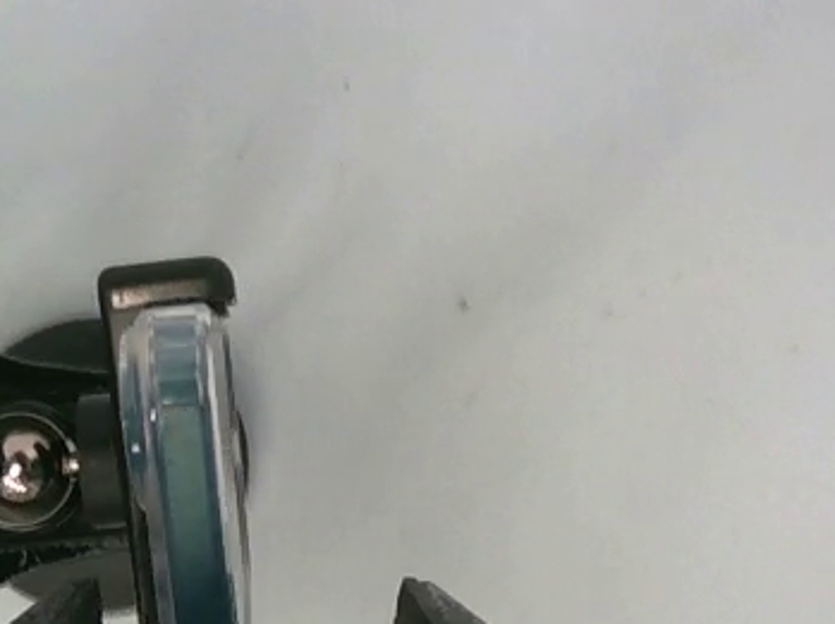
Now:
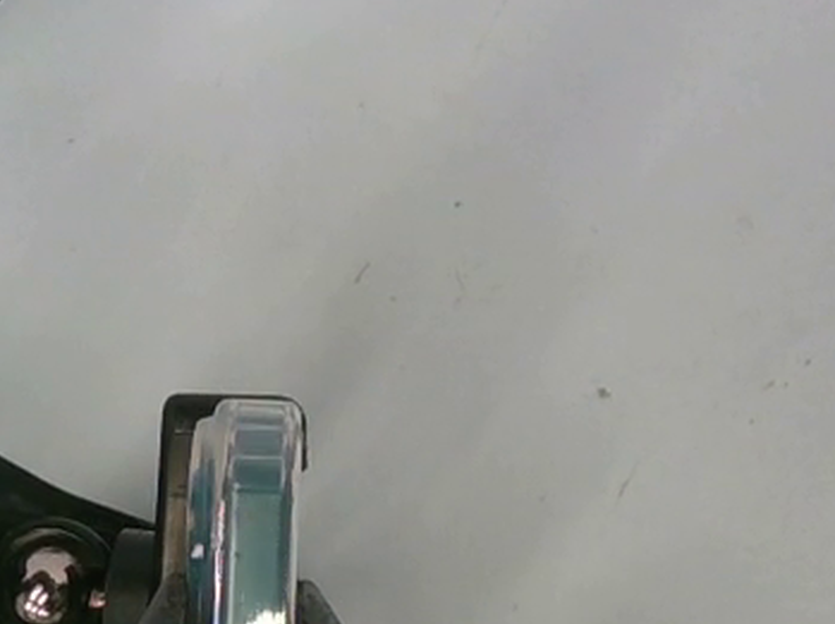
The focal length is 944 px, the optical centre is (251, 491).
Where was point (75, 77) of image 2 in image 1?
out of view
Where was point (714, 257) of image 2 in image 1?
[575, 169]
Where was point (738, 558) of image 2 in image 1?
[554, 460]
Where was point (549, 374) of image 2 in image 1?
[414, 271]
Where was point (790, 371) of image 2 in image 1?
[623, 292]
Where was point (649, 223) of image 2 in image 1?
[523, 125]
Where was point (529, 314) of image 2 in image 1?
[402, 207]
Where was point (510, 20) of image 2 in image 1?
out of view
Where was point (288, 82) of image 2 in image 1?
out of view
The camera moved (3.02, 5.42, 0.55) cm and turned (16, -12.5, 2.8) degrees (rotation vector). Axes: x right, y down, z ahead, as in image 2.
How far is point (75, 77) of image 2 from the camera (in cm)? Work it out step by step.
Same point in image 1: out of view, so can't triangulate
Depth ≈ 43.2 cm
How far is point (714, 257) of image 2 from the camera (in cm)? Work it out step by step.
Same point in image 1: (575, 169)
Lens distortion: small
Without the rotation = (575, 169) rotated by (-16, 12.5, -2.8) degrees = (790, 406)
Shift in y = 406 - 257 = 149 px
Pixels from centre = 406 - 491 = -85 px
Depth = (focal length × move down - pixels from centre × move ahead) / shift = (944 × 5.42 - (-85) × 0.55) / 149 = (5116.48 - (-46.75)) / 149 = 5163.23 / 149 = 34.7 cm
